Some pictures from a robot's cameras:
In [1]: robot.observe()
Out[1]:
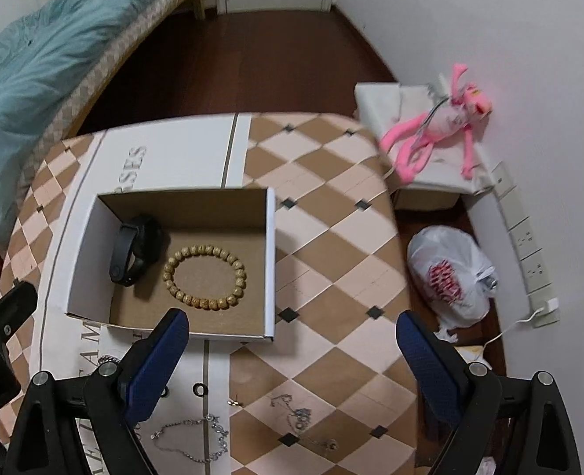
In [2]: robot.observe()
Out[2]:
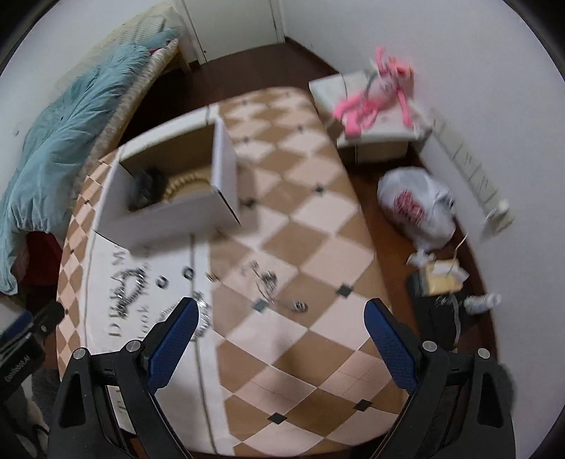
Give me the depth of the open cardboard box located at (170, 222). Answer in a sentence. From the lens, the open cardboard box located at (170, 222) is about 217 mm away.
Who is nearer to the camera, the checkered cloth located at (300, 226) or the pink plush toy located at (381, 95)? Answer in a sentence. Of the checkered cloth located at (300, 226) and the pink plush toy located at (381, 95), the shallower in depth is the checkered cloth.
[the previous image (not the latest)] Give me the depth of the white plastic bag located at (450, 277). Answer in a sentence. The white plastic bag located at (450, 277) appears at a camera distance of 541 mm.
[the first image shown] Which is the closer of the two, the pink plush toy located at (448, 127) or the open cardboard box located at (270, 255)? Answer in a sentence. In the depth comparison of the pink plush toy located at (448, 127) and the open cardboard box located at (270, 255), the closer one is the open cardboard box.
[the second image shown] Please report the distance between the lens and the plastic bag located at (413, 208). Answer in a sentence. The estimated depth of the plastic bag located at (413, 208) from the camera is 507 mm.
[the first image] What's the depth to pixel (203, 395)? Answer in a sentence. Seen from the camera, pixel (203, 395) lies at a depth of 207 mm.
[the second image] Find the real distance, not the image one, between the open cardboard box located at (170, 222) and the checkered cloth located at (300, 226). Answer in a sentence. Taking depth into account, the open cardboard box located at (170, 222) and the checkered cloth located at (300, 226) are 144 mm apart.
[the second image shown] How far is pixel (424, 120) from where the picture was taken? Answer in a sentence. The estimated depth of pixel (424, 120) from the camera is 543 mm.
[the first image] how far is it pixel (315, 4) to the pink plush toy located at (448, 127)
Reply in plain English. Straight-line distance, pixel (315, 4) to the pink plush toy located at (448, 127): 1901 mm.
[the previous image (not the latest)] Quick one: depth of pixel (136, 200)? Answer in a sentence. Pixel (136, 200) appears at a camera distance of 226 mm.
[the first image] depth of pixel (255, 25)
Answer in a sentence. Seen from the camera, pixel (255, 25) lies at a depth of 1470 mm.
